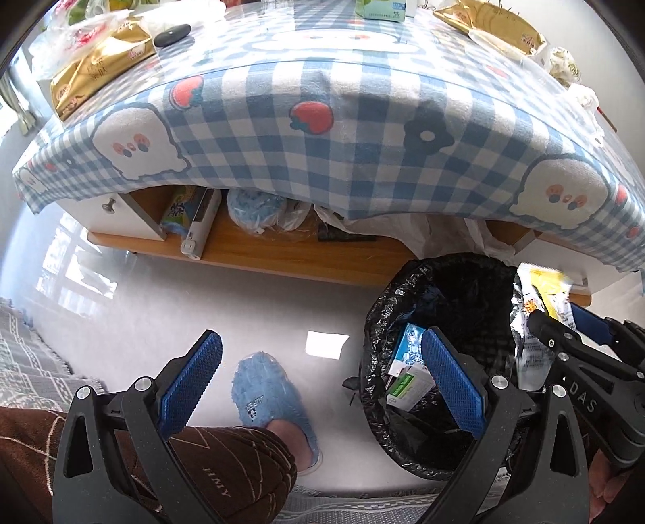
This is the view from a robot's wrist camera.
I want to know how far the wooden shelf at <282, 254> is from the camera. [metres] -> 0.391 metres
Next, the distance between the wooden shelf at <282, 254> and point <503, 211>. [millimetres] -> 314 millimetres
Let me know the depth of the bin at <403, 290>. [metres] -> 0.260 metres
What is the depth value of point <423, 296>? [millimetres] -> 342 millimetres
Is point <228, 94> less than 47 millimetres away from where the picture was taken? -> no
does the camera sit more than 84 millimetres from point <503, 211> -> yes
